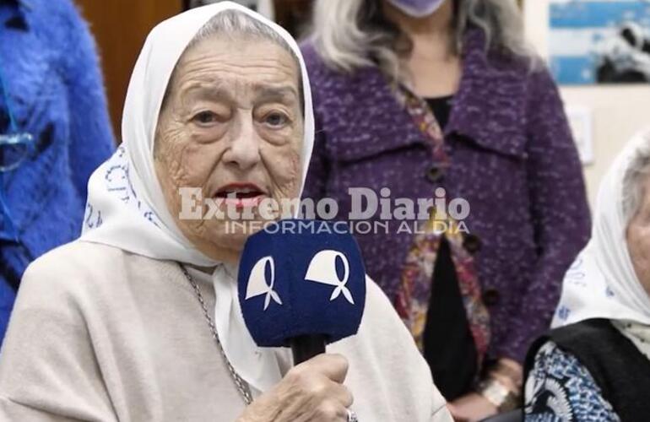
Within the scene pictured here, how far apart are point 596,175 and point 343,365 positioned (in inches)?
200

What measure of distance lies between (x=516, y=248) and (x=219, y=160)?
1908 millimetres

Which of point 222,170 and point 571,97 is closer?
point 222,170

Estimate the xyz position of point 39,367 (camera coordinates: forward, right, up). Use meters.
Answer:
(3.26, -0.35, -0.19)

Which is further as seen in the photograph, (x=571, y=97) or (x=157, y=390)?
(x=571, y=97)

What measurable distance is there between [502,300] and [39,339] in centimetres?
214

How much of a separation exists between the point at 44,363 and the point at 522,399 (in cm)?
158

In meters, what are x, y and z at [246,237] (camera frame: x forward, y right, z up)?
(3.52, -0.10, -0.04)

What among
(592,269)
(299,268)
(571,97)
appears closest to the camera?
(299,268)

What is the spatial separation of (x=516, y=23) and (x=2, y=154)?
141 cm

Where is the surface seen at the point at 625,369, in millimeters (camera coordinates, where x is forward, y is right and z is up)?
(4418, 503, -265)

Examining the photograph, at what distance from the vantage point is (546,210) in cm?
546

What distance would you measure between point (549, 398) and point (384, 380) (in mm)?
610

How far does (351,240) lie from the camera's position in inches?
127

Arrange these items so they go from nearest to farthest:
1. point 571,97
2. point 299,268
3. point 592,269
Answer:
point 299,268, point 592,269, point 571,97

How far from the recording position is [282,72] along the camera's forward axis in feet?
12.0

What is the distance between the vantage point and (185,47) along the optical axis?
3.57m

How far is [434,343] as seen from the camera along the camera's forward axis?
17.0 feet

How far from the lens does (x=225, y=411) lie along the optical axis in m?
3.46

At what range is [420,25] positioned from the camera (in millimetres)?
5543

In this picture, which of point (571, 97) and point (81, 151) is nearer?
point (81, 151)

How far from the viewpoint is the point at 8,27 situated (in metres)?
4.77

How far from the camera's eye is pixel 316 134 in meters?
5.24
